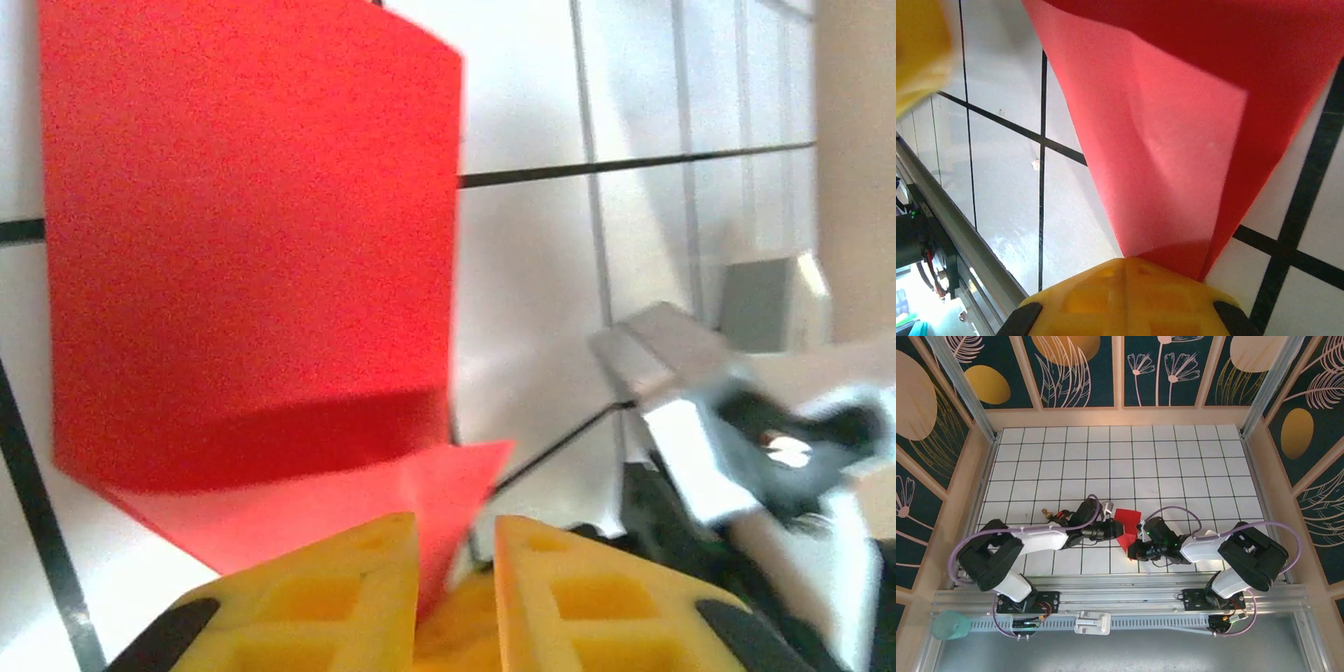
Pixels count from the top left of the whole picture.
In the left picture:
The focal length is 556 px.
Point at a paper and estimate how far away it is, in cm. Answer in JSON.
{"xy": [252, 237], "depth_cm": 12.1}
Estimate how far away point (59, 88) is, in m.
0.095
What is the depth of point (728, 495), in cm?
12.1
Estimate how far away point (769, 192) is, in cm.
40.0
